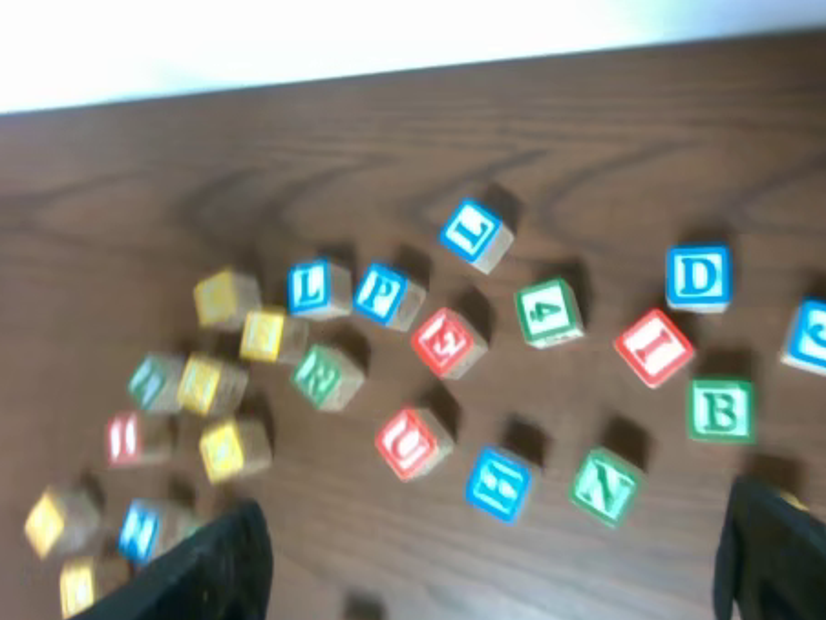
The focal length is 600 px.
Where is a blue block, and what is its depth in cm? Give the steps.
Pixel: (501, 476)
Edges: (472, 470), (524, 497)
Span in pixels = √((524 − 472)² + (497 − 470)²) = 59 px
Actual span ≈ 3.2 cm
Distance = focal length × actual span ÷ span in pixels = 600 × 3.2 ÷ 59 = 32.5 cm
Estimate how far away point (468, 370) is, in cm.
37.3
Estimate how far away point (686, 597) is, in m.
0.316
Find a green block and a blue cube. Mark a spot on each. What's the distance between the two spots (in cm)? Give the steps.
Green block: pixel (607, 481), depth ≈ 30.8 cm
Blue cube: pixel (697, 262), depth ≈ 30.8 cm
Offset across the image ≈ 12.3 cm
Depth offset = 30.8 − 30.8 = 0.0 cm
Total distance = √(offset across the image² + depth offset²) = √(12.3² + 0.0²) = 12.3 cm
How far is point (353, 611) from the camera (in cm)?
37.6
